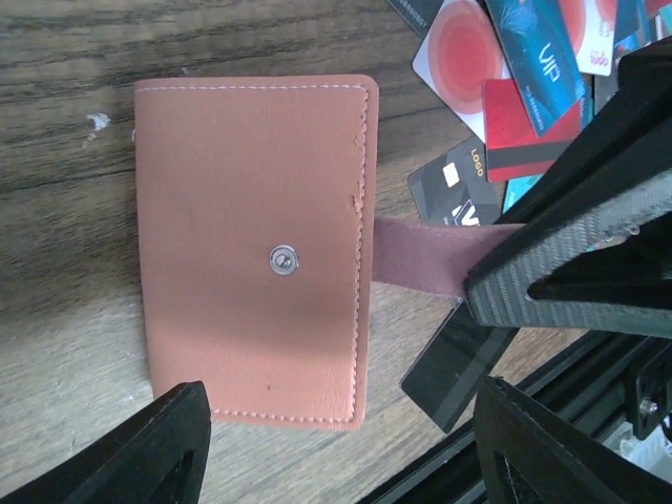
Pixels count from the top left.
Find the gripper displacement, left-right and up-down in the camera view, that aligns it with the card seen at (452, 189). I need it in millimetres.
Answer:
right 57 mm and up 13 mm
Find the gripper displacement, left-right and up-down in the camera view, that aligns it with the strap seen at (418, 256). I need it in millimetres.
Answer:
right 22 mm and up 21 mm
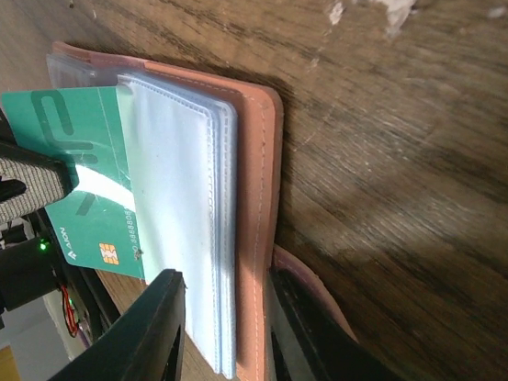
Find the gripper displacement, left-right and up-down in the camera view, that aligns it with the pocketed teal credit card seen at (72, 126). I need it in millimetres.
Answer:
left 57 mm and up 27 mm
